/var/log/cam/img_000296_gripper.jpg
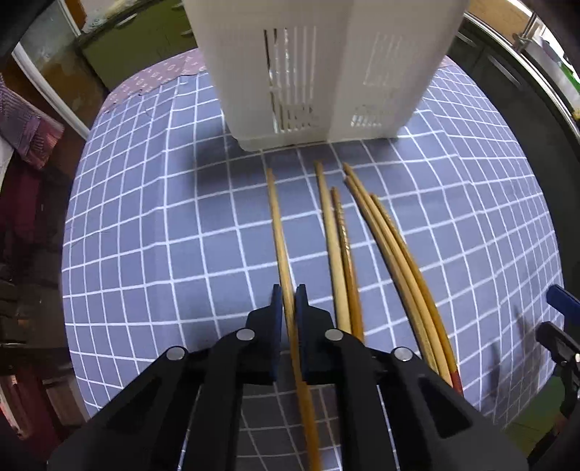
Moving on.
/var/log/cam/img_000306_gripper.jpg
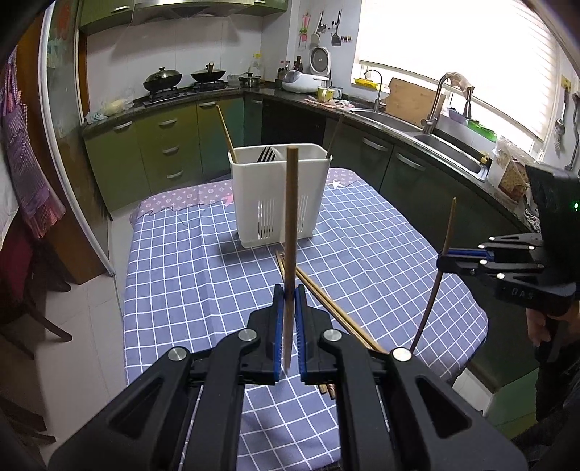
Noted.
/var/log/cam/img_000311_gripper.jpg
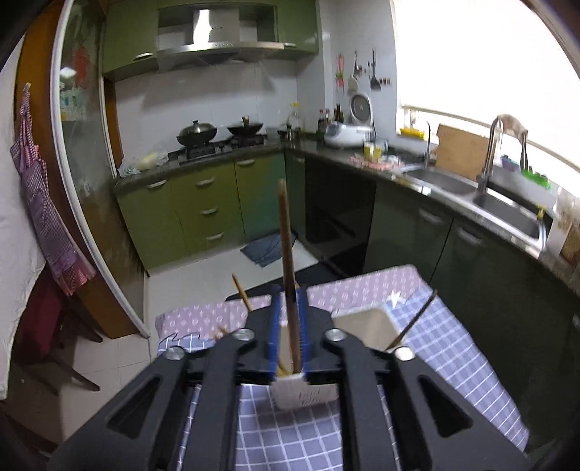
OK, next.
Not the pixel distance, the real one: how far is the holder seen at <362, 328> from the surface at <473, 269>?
689 mm
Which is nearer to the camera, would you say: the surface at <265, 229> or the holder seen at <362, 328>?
the holder seen at <362, 328>
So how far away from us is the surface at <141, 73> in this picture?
1153 mm
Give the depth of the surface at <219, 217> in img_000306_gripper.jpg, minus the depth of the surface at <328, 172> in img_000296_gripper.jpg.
285 mm
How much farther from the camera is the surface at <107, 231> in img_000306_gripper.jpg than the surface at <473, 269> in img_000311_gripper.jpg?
682 mm
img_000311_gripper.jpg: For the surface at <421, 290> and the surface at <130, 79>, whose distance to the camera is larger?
the surface at <130, 79>
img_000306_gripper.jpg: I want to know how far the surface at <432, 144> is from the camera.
836 mm
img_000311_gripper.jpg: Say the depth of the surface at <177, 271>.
1636 mm
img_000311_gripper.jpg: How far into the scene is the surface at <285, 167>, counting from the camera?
1696 mm
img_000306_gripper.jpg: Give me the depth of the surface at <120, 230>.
1355 mm
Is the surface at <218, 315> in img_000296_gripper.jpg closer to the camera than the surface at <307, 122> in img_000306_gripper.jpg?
yes
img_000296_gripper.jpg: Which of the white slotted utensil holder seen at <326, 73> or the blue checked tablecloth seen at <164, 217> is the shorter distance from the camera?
the white slotted utensil holder
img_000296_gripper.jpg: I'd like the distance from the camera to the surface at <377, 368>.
65 mm
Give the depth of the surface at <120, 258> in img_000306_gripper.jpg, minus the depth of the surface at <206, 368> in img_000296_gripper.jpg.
1115 mm
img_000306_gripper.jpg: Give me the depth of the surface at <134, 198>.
1470 mm
